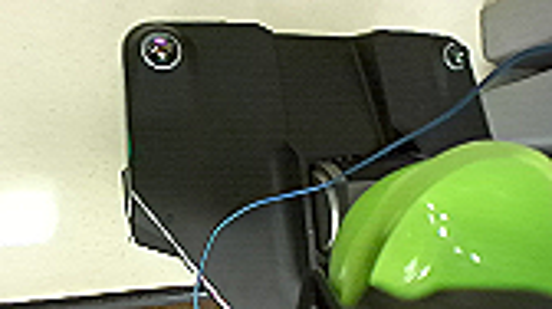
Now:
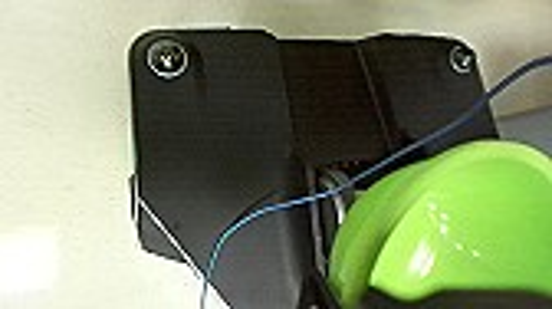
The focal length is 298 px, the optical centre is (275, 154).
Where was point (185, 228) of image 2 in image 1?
[179, 221]
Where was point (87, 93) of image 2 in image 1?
[79, 86]
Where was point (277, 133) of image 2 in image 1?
[271, 127]
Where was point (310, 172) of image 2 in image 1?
[303, 166]
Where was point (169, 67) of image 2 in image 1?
[162, 60]
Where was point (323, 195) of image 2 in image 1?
[316, 189]
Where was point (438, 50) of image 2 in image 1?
[432, 47]
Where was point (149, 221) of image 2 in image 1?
[143, 215]
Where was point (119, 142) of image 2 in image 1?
[113, 136]
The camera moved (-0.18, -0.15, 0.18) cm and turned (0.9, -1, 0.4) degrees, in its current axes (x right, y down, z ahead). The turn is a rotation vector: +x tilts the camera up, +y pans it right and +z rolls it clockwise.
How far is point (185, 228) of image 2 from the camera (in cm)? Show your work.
Match in image 1: (179, 221)
Lens distortion: small
Corrected for the turn = (179, 221) rotated by (-0.9, 1, -0.4) degrees = (185, 226)
Parallax in y = 226 - 228 = -2 px, too small to triangulate
Estimated depth ≈ 38.3 cm
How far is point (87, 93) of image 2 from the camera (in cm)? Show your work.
Match in image 1: (79, 86)
Lens distortion: small
Corrected for the turn = (79, 86) rotated by (-0.9, 1, -0.4) degrees = (87, 93)
Parallax in x = 87 - 87 = 0 px, too small to triangulate
Estimated depth ≈ 66.0 cm
